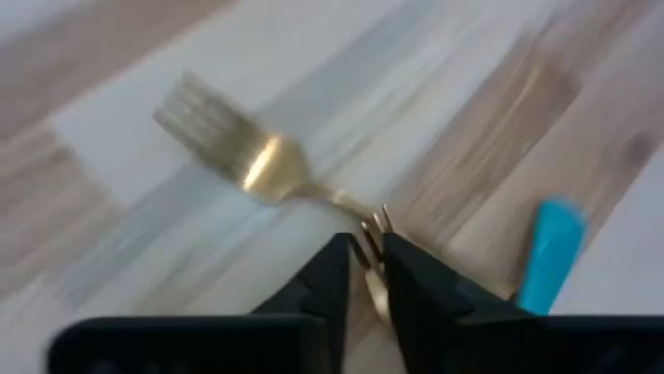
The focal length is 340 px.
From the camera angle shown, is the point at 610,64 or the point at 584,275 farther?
the point at 610,64

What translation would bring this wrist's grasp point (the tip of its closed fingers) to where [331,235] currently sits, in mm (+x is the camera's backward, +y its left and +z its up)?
(-13, 11, 3)

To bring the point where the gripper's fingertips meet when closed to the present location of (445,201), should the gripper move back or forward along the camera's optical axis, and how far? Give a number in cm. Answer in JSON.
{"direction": "forward", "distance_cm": 2.4}

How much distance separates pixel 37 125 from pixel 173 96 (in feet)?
0.149

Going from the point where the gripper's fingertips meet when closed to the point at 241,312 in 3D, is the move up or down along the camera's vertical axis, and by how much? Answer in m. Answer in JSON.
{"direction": "down", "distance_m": 0.021}

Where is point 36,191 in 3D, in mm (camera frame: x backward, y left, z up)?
(-110, 99, 0)

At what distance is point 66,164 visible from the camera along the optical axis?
4.48 inches

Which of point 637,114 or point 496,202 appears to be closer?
point 496,202

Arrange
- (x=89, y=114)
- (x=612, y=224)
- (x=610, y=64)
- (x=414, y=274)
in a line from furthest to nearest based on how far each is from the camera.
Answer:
(x=610, y=64), (x=612, y=224), (x=89, y=114), (x=414, y=274)

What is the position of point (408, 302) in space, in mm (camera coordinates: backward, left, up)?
(-79, -17, -26)

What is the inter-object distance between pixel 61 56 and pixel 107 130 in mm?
34

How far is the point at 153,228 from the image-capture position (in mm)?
113

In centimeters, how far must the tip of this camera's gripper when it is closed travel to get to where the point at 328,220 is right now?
2.1

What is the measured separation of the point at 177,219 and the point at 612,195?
0.181 m

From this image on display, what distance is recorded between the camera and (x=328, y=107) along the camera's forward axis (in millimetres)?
136

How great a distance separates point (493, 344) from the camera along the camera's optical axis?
0.146 ft

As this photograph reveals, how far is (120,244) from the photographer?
0.361ft

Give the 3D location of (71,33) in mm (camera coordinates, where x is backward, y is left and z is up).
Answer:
(-126, 100, 59)

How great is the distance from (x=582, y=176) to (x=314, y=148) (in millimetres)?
120

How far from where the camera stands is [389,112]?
14.0 centimetres

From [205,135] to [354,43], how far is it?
7.5 cm

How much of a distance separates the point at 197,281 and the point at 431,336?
0.259 feet

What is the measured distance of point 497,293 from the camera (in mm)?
128

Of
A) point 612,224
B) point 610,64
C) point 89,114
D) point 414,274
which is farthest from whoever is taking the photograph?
point 610,64

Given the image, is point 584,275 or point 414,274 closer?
point 414,274

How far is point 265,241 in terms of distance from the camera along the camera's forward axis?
118 mm

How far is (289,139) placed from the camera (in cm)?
12.9
